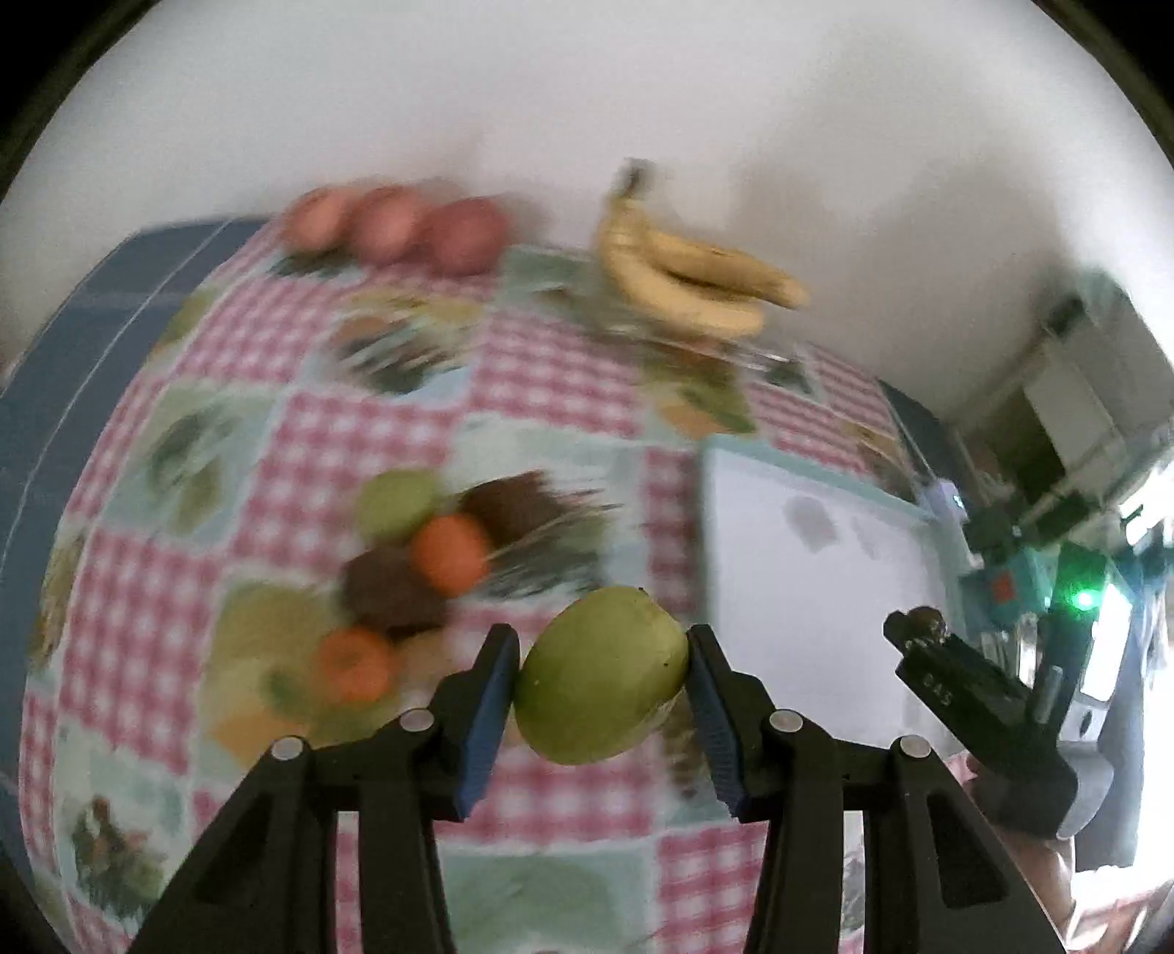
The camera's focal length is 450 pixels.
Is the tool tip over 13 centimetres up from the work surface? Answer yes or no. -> No
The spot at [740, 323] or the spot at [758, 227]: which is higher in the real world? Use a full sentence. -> The one that's higher is the spot at [758, 227].
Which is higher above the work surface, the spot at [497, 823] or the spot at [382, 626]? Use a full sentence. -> The one that's higher is the spot at [382, 626].
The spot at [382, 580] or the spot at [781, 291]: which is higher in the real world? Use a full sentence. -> The one that's higher is the spot at [781, 291].
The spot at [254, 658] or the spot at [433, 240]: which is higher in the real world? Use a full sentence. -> The one that's higher is the spot at [433, 240].
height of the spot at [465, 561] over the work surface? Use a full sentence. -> Measured up from the work surface, the spot at [465, 561] is at 3 centimetres.
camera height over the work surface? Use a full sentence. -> The camera is 23 centimetres above the work surface.
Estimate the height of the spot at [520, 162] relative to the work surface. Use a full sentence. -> Measured up from the work surface, the spot at [520, 162] is at 8 centimetres.
